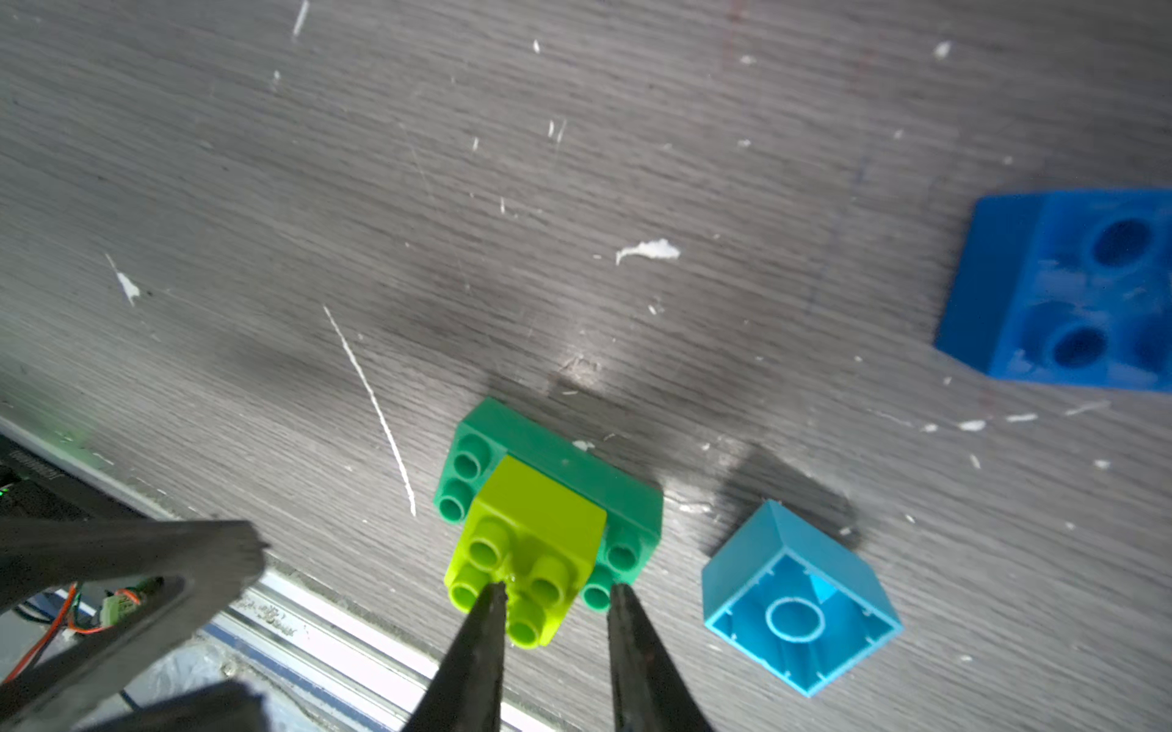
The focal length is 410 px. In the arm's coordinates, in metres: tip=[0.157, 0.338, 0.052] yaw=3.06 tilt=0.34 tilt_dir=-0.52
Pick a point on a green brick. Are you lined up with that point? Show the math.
Green brick: pixel (494, 433)
Where the gripper would land: (569, 596)
Error right in the picture ≈ -0.030 m
Error up in the picture ≈ 0.025 m
Picture right, in the arm's axes = (cos(yaw), sin(yaw)) = (cos(3.06), sin(3.06)) = (-0.997, 0.082)
Picture up, in the arm's axes = (-sin(yaw), cos(yaw)) = (-0.082, -0.997)
Move = error right × picture right + error up × picture up = -0.030 × (-0.997, 0.082) + 0.025 × (-0.082, -0.997) = (0.028, -0.027) m
New position = tip + move = (0.157, 0.338) + (0.028, -0.027) = (0.185, 0.311) m
Length of the move = √(0.028² + (-0.027)²) = 0.039 m
Lined up (within 0.02 m)? 0.039 ≥ 0.02, so no
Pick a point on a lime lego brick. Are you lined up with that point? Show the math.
Lime lego brick: pixel (531, 537)
Where the gripper would land: (569, 596)
Error right in the picture ≈ -0.011 m
Error up in the picture ≈ 0.012 m
Picture right, in the arm's axes = (cos(yaw), sin(yaw)) = (cos(3.06), sin(3.06)) = (-0.997, 0.082)
Picture up, in the arm's axes = (-sin(yaw), cos(yaw)) = (-0.082, -0.997)
Move = error right × picture right + error up × picture up = -0.011 × (-0.997, 0.082) + 0.012 × (-0.082, -0.997) = (0.010, -0.013) m
New position = tip + move = (0.157, 0.338) + (0.010, -0.013) = (0.167, 0.325) m
Length of the move = √(0.010² + (-0.013)²) = 0.016 m
Lined up (within 0.02 m)? 0.016 < 0.02, so yes
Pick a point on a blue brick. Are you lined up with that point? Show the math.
Blue brick: pixel (795, 601)
Where the gripper would land: (569, 596)
Error right in the picture ≈ 0.054 m
Error up in the picture ≈ -0.008 m
Picture right, in the arm's axes = (cos(yaw), sin(yaw)) = (cos(3.06), sin(3.06)) = (-0.997, 0.082)
Picture up, in the arm's axes = (-sin(yaw), cos(yaw)) = (-0.082, -0.997)
Move = error right × picture right + error up × picture up = 0.054 × (-0.997, 0.082) + (-0.008) × (-0.082, -0.997) = (-0.053, 0.012) m
New position = tip + move = (0.157, 0.338) + (-0.053, 0.012) = (0.104, 0.350) m
Length of the move = √((-0.053)² + 0.012²) = 0.054 m
Lined up (within 0.02 m)? 0.054 ≥ 0.02, so no
